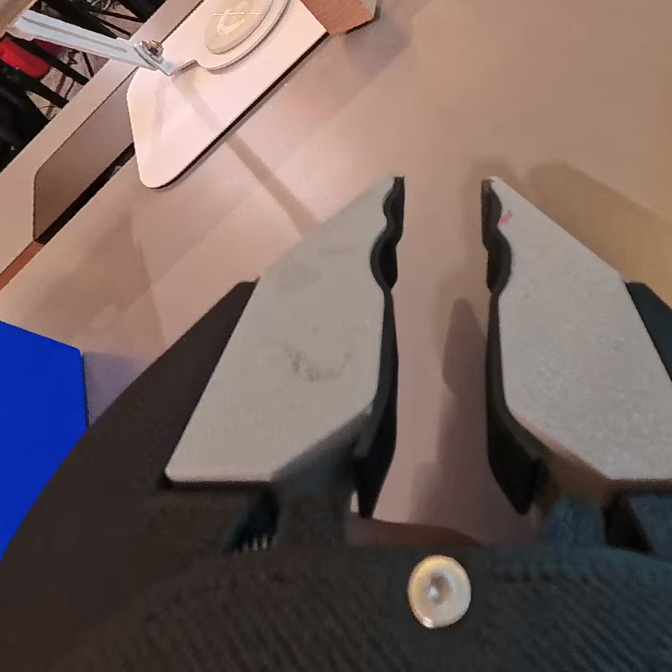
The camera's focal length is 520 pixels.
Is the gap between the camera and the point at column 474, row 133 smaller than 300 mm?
Yes.
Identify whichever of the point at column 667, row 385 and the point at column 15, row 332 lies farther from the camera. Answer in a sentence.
The point at column 15, row 332 is the farther one.
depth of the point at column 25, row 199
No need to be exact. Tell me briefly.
Somewhere near 479 mm.
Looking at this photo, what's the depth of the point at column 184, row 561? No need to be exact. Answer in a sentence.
Its depth is about 66 mm.
